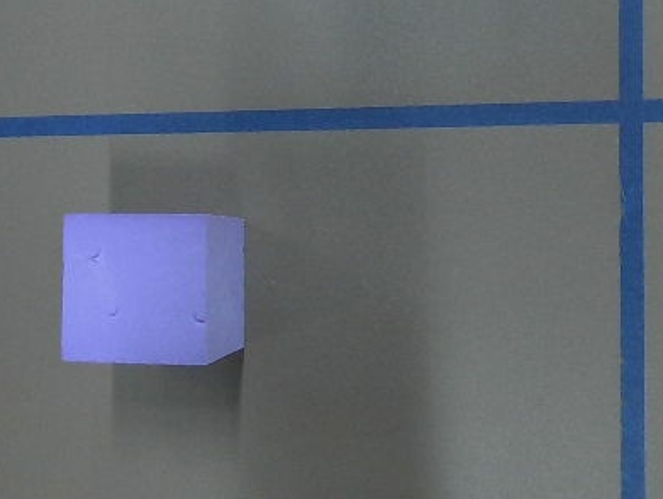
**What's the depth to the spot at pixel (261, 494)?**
The spot at pixel (261, 494) sits about 36.9 centimetres away.

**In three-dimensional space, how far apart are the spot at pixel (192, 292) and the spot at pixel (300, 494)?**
It's about 11.9 centimetres.

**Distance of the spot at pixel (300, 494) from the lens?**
Maybe 36.6 centimetres.

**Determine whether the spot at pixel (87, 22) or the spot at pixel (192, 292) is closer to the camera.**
That's the spot at pixel (192, 292).

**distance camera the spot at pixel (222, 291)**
Approximately 33.3 centimetres.

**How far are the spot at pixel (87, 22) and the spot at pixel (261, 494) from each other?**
~24.2 centimetres

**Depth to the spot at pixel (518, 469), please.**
Somewhere near 35.2 centimetres.

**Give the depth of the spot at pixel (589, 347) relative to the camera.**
Looks like 34.7 centimetres.

